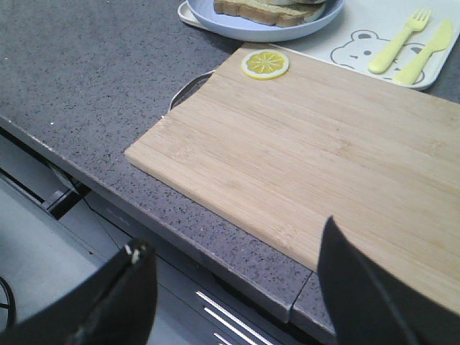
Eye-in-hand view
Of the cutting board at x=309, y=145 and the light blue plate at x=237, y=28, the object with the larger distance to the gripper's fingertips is the light blue plate.
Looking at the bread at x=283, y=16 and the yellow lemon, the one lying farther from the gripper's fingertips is the bread.
